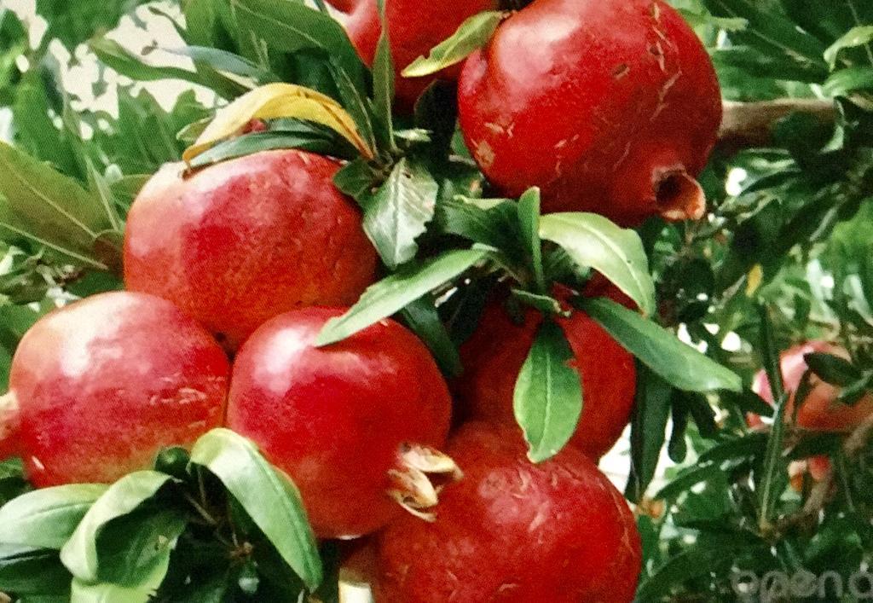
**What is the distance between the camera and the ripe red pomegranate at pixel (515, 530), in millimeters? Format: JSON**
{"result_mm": 500}

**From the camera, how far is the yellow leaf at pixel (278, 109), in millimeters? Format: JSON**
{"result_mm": 505}

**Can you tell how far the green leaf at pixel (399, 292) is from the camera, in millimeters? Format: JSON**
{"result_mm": 483}

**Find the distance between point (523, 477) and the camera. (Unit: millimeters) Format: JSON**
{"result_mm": 509}

